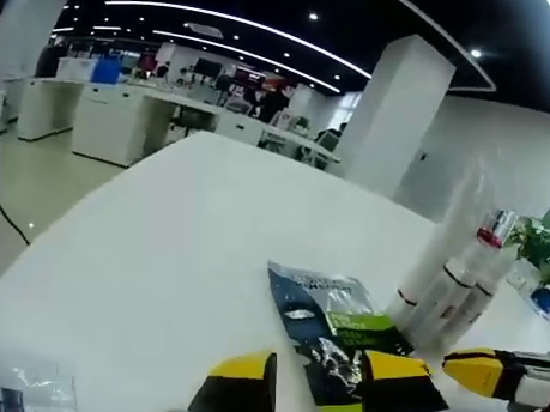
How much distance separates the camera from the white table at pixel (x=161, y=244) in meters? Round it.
0.2 m

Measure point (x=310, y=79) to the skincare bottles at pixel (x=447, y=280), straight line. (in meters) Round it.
5.6 m

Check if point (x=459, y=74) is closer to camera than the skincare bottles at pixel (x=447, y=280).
no

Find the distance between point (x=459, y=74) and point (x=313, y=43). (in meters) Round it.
2.6 m

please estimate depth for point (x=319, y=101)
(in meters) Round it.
5.0 m

